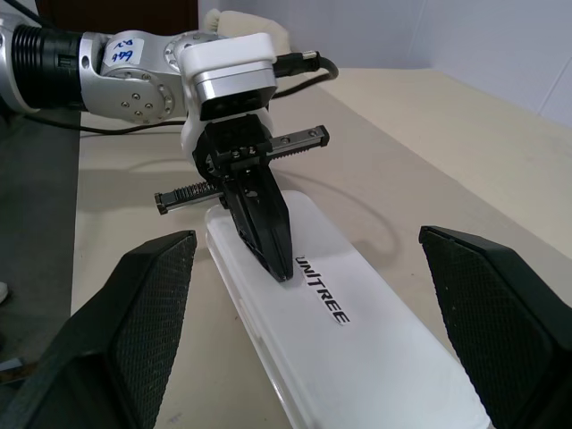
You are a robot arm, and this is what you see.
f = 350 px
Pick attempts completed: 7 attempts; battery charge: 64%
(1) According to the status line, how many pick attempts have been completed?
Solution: 7 attempts
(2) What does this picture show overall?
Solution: A white and black robot arm with its gripper touching a white, rounded box marked UNITREE on a pale tabletop, seen between two black gripper fingers.
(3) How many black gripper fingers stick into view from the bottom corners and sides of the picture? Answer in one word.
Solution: Two
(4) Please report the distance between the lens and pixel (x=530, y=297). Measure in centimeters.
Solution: roughly 6.4 cm
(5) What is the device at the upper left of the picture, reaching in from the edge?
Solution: A robot arm with a gripper
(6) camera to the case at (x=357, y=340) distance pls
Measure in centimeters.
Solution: roughly 19.0 cm
